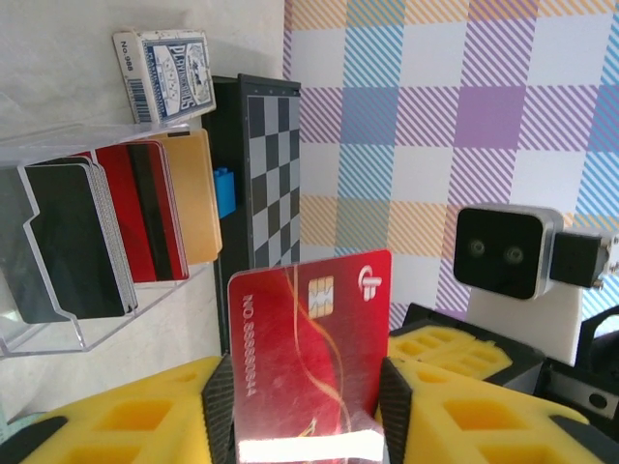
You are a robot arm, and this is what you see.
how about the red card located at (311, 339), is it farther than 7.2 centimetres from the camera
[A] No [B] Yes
[B] Yes
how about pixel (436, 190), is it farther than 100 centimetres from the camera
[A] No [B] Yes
[A] No
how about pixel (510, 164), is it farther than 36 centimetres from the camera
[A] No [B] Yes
[B] Yes
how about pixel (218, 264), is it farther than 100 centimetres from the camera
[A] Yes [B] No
[B] No
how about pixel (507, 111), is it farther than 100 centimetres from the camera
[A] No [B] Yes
[A] No
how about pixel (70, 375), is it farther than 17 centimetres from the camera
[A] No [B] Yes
[B] Yes
